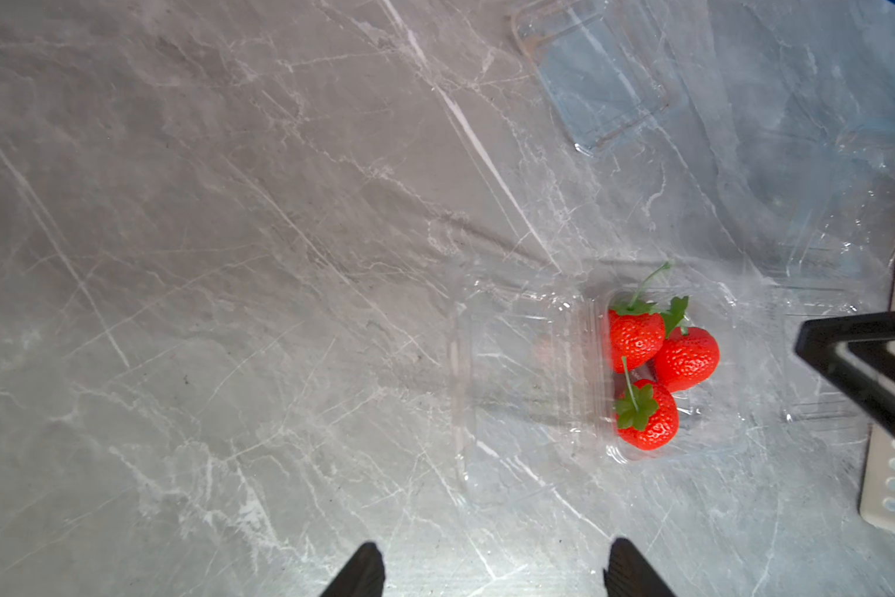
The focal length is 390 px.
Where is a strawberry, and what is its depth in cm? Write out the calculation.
Location: (645, 406)
Endpoints: (616, 403), (675, 403)
Span in the image = 675 - 616 = 59 px
Real span ≈ 3.6 cm
Distance = focal length * real span / span in the image = 390 * 3.6 / 59 = 23.8 cm
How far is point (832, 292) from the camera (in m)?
0.335
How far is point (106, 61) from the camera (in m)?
0.200
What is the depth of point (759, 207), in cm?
32.0
